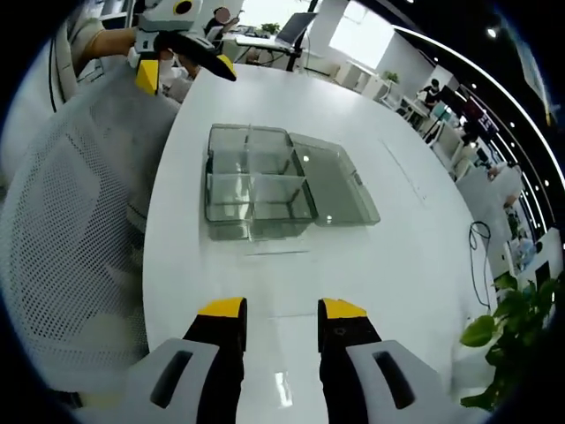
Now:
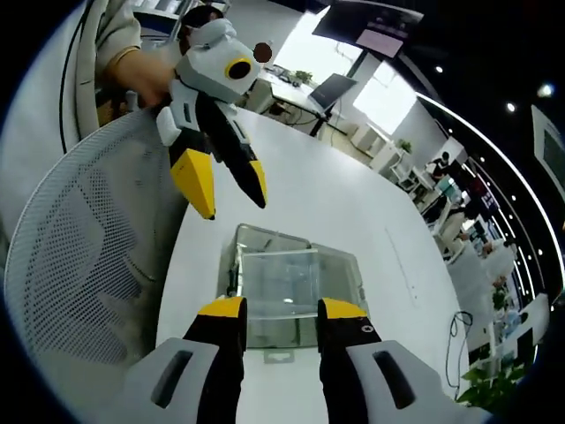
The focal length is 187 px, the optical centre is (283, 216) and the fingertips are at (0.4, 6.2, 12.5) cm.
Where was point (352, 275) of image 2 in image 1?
[344, 164]
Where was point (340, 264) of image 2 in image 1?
[328, 154]
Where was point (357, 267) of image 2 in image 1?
[347, 157]
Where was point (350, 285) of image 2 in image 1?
[343, 172]
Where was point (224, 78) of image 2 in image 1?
[174, 15]
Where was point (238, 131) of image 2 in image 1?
[202, 42]
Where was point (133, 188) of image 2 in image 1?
[121, 136]
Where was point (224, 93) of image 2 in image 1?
[180, 24]
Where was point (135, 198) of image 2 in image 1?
[123, 145]
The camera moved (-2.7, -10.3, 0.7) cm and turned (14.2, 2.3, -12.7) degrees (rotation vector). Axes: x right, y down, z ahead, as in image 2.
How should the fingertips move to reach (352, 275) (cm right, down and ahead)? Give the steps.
Match in image 1: (344, 164)
Lens distortion: too large to triangulate
Depth by eye: about 31.9 cm
Right of the camera: about 13.0 cm
Down from the camera: about 11.0 cm
Offset = (right, down, depth) - fingertips = (13.0, 11.0, 31.9) - (0.4, 6.2, 12.5) = (12.6, 4.8, 19.4) cm
Between the fingers? no
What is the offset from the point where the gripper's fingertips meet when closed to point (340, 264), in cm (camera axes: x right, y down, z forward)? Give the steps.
Match in image 1: (328, 154)
Lens distortion: too large to triangulate
Depth by eye: about 32.3 cm
Right of the camera: about 10.5 cm
Down from the camera: about 8.9 cm
Offset = (right, down, depth) - fingertips = (10.5, 8.9, 32.3) - (0.4, 6.2, 12.5) = (10.1, 2.7, 19.8) cm
Between the fingers? no
